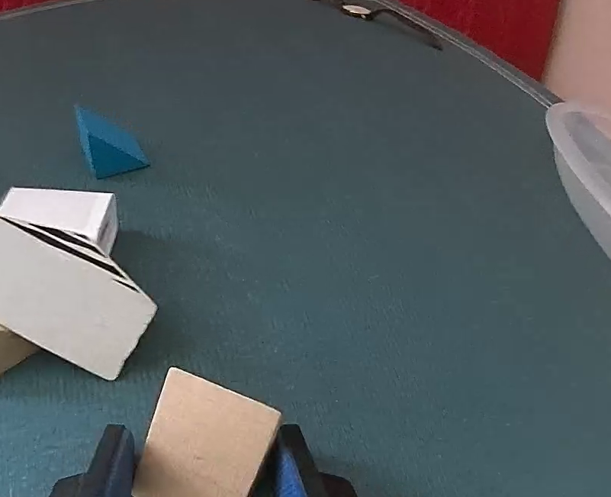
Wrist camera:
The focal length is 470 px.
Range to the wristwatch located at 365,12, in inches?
18.5
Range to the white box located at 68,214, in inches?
6.0
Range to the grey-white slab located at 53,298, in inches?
4.7
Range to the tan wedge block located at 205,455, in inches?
4.1
